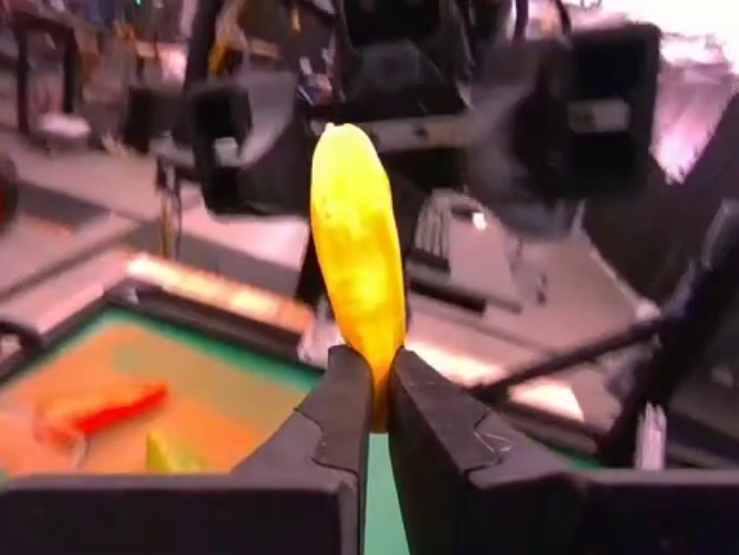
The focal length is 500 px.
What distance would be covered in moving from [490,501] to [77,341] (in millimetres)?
656

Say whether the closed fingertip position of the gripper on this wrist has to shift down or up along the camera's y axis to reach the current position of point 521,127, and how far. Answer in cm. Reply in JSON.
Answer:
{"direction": "up", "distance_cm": 7.6}

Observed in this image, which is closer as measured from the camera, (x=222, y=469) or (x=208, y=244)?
(x=222, y=469)

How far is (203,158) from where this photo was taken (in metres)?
0.218

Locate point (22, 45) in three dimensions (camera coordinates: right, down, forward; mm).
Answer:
(-2777, -1857, 3773)

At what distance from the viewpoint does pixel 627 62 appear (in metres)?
0.177

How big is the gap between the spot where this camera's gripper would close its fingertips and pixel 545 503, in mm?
72

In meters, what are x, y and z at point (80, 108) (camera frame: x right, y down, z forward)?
(-2.600, -1.520, 4.296)

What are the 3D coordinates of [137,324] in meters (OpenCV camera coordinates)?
(-0.316, 0.064, 0.657)

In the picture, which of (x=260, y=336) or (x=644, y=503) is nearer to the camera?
(x=644, y=503)

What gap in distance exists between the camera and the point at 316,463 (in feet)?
0.196

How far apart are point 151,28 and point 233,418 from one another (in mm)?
4614

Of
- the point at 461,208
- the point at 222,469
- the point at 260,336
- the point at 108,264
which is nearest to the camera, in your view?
the point at 222,469

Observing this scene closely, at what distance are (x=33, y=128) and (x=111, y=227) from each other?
170.9cm

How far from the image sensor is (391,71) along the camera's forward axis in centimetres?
21.1

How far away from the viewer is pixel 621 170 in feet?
0.626

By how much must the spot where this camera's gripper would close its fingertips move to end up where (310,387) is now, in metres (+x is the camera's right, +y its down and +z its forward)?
(-0.080, 0.124, 0.540)

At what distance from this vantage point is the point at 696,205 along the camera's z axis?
362.4 centimetres

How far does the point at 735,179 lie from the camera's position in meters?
3.417

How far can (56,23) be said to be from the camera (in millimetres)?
3796

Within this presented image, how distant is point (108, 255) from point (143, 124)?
6.991ft

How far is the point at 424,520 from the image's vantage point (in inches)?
2.86

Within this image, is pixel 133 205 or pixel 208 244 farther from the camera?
pixel 133 205

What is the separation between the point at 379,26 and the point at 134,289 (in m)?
0.631

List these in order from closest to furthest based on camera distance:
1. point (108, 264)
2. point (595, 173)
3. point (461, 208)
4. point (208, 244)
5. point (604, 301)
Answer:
point (595, 173) < point (461, 208) < point (108, 264) < point (208, 244) < point (604, 301)

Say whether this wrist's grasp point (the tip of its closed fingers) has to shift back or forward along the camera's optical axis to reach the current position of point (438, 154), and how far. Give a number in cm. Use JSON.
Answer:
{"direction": "forward", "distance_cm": 10.0}

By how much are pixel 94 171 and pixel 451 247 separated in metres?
3.494
